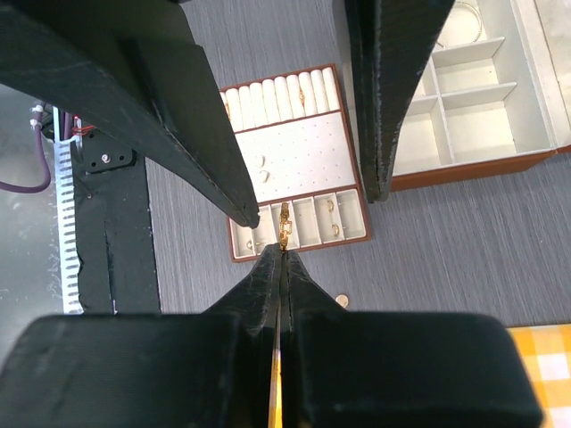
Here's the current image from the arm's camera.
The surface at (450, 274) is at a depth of 378 millimeters.
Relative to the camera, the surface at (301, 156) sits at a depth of 399 millimeters.
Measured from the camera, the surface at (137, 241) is 433 millimeters away.
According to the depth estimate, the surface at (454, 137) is 395 millimeters from the camera.
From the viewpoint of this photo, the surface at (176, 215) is 433 millimeters away.
